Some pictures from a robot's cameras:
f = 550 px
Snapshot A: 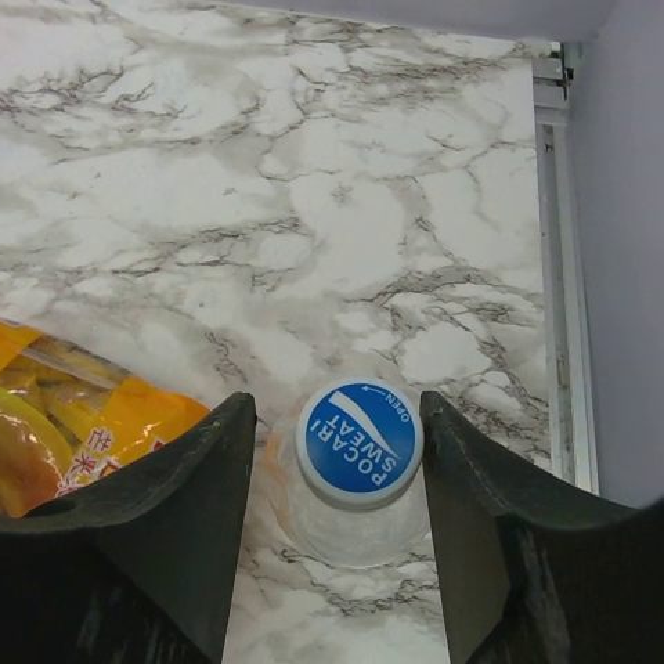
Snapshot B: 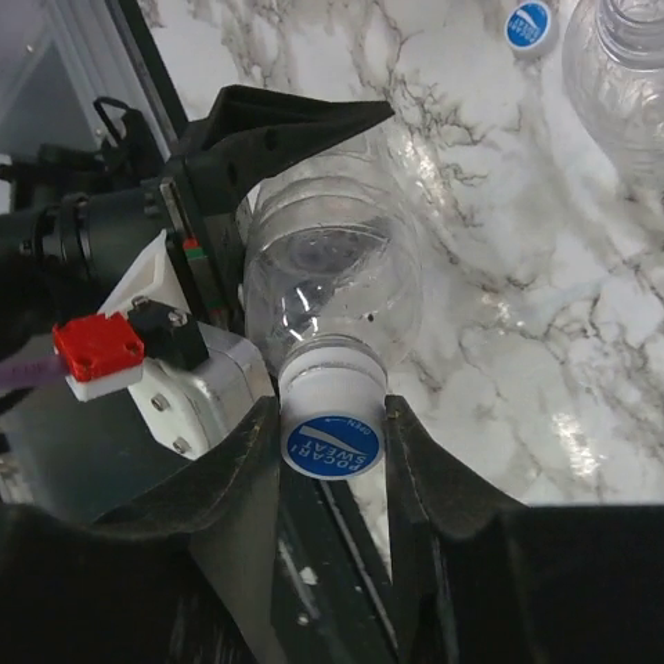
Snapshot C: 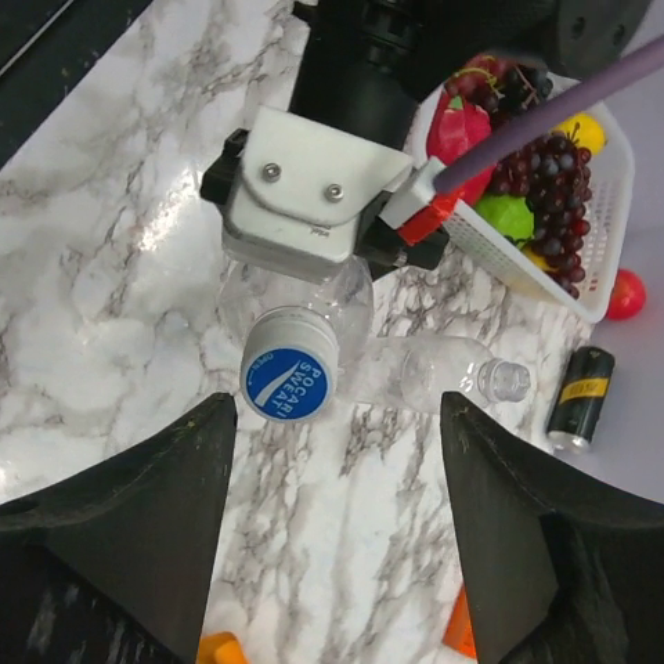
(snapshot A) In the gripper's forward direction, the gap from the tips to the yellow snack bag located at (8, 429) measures 44 mm.
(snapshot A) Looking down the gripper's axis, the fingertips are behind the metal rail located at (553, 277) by 199 mm.
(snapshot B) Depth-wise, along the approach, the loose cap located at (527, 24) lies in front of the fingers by 272 mm.
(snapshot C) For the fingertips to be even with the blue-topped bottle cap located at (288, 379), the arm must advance 21 mm.
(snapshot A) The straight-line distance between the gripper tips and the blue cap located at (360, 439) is 28 mm.
